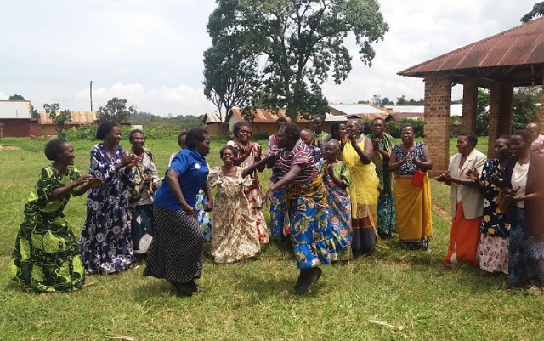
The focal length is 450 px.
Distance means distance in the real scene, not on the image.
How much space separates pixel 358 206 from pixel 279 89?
1037 inches

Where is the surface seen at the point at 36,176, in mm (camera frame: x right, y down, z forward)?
(-7437, 188, 14094)

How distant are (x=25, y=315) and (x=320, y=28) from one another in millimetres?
29508

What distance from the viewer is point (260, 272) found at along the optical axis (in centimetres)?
509

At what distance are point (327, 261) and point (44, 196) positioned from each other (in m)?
2.83

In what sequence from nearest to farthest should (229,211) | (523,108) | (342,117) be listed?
(229,211)
(523,108)
(342,117)

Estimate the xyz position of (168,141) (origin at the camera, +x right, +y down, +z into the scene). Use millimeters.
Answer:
(-7478, -2093, 32250)

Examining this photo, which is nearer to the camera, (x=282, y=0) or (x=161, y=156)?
(x=161, y=156)

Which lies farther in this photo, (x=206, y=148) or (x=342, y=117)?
(x=342, y=117)

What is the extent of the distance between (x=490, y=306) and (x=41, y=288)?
14.0 ft

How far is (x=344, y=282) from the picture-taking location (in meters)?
4.67

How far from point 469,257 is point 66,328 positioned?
414 cm

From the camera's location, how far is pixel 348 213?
5.39 meters

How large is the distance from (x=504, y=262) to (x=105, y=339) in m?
3.92

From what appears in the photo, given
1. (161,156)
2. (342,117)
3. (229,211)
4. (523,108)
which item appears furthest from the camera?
(342,117)

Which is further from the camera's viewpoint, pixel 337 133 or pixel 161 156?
pixel 161 156

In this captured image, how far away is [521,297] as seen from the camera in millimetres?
4160

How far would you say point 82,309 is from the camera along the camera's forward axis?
13.2ft

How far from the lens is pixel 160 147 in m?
26.3

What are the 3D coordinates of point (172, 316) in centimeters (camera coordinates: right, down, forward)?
(-87, 128, 389)

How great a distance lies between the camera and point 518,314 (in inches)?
151

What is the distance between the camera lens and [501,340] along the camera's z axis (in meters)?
3.39

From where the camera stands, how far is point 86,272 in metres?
5.05
